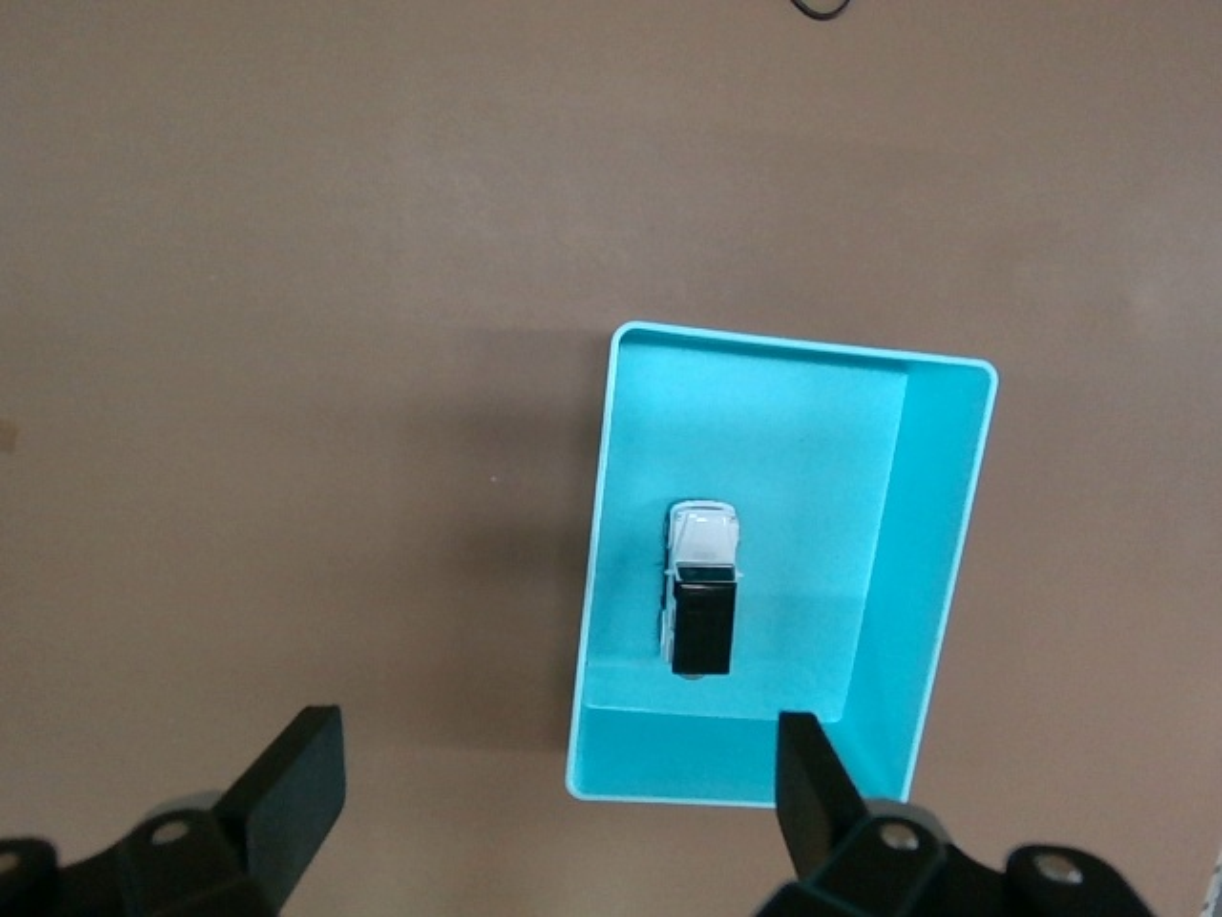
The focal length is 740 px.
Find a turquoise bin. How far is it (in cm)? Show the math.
Position in the image: (842, 449)
Edge pixels: (590, 557), (950, 597)
Size in the image = √((950 − 590)² + (597 − 557)²) = 362 px
True size ≈ 25.6 cm
Distance = focal length × true size / size in the image = 740 × 25.6 / 362 = 52.3 cm
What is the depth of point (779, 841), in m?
0.630
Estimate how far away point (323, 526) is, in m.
0.547
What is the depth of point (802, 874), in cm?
12.6
